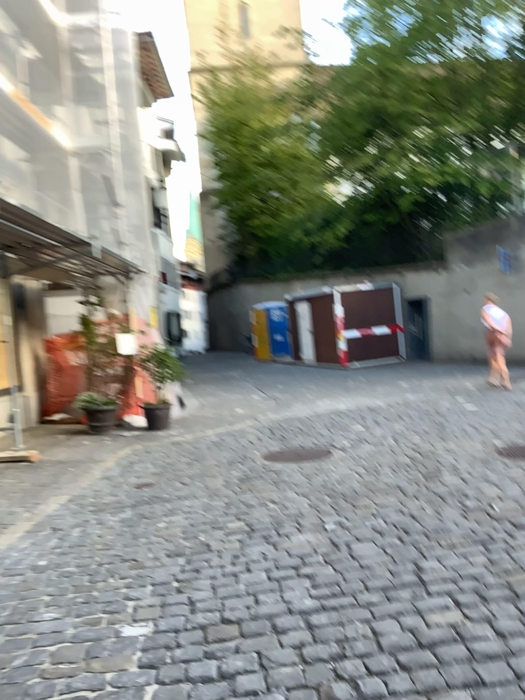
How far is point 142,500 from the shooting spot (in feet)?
15.0

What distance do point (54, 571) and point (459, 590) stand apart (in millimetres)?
2215

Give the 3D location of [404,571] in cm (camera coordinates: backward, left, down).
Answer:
(-296, -73, 116)

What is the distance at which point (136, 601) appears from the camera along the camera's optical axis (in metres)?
2.90

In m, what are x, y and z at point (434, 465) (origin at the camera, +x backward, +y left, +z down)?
(-4.82, -1.43, 1.01)

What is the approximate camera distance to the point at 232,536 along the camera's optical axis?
12.0 feet

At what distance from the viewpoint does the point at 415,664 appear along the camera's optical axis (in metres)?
2.19

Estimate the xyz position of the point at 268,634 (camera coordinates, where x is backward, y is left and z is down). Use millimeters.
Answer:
(-2502, -28, 1248)

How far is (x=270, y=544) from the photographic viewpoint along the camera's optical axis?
348cm

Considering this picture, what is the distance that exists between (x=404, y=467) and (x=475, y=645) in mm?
2580

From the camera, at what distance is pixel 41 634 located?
2.67 meters

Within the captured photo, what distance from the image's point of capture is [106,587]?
308cm

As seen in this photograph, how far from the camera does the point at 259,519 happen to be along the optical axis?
3912 mm

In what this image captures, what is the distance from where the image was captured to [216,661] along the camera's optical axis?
7.68 feet
